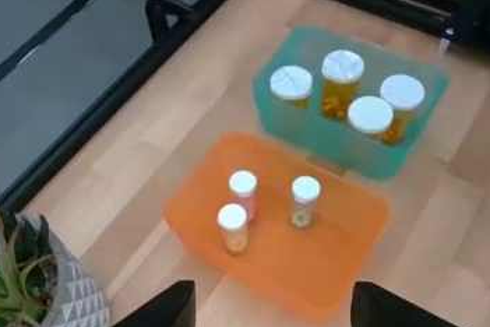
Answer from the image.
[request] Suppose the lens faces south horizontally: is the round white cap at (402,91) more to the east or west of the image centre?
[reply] west
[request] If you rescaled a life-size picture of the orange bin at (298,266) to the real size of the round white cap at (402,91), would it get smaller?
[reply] yes
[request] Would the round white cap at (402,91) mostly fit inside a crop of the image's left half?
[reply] no
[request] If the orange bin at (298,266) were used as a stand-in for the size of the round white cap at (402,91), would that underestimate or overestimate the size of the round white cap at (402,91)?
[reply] overestimate
